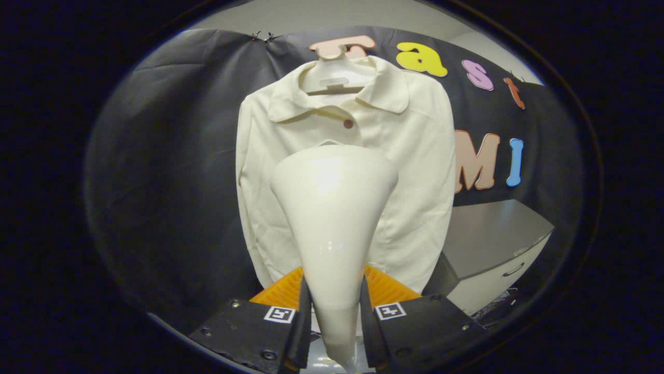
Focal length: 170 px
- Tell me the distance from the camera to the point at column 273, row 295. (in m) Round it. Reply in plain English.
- The point at column 273, row 295 appears at a camera distance of 0.08 m.
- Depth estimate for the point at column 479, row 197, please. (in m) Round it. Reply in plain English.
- Measured from the camera, the point at column 479, row 197 is 0.56 m away.
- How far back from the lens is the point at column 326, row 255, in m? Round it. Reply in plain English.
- The distance between the lens and the point at column 326, row 255 is 0.10 m.
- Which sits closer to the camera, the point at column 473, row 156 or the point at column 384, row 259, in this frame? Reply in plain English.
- Between the point at column 473, row 156 and the point at column 384, row 259, the one that comes first in depth is the point at column 384, row 259.
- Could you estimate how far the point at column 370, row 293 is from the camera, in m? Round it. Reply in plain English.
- The distance from the camera to the point at column 370, row 293 comes out to 0.08 m.
